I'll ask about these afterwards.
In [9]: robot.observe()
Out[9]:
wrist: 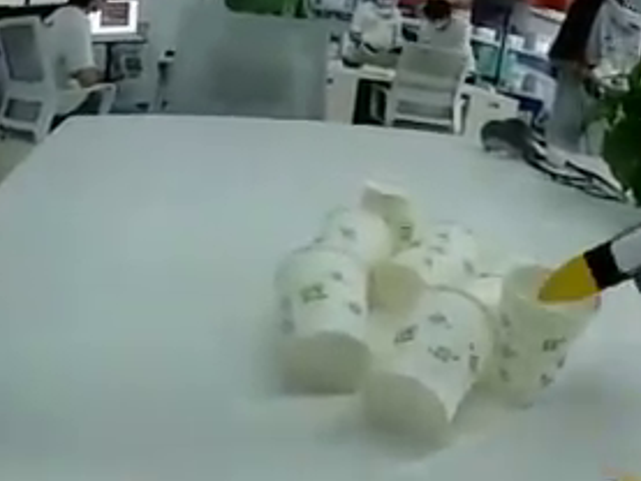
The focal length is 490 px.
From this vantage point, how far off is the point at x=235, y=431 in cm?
27.3 cm

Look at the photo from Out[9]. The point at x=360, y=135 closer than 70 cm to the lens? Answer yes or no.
no

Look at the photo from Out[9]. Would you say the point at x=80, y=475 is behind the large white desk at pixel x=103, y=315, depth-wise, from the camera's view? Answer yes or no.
no

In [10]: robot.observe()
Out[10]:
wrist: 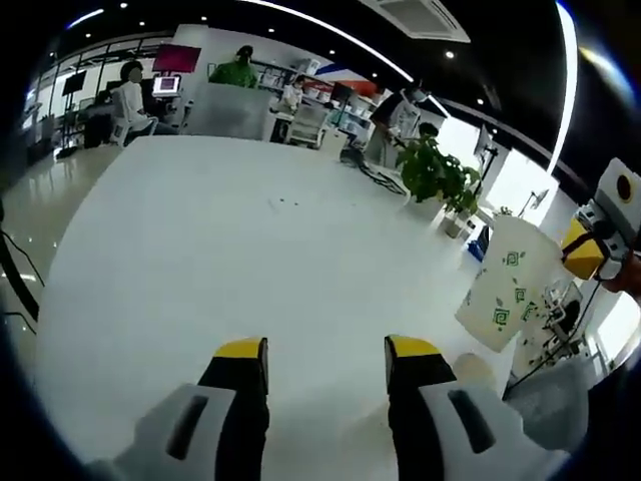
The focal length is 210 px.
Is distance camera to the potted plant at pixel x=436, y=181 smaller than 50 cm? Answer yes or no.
no

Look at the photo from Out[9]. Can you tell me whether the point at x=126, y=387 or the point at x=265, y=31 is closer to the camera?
the point at x=126, y=387

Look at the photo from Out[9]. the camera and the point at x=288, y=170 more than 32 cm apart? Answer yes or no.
yes

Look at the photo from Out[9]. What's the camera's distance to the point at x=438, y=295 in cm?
31.5 cm

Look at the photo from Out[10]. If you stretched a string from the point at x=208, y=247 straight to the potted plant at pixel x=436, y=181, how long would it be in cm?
72.7 cm

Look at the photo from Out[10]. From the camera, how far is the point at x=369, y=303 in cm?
30.7 cm

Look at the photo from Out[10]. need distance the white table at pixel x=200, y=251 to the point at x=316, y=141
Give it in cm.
293.3 cm

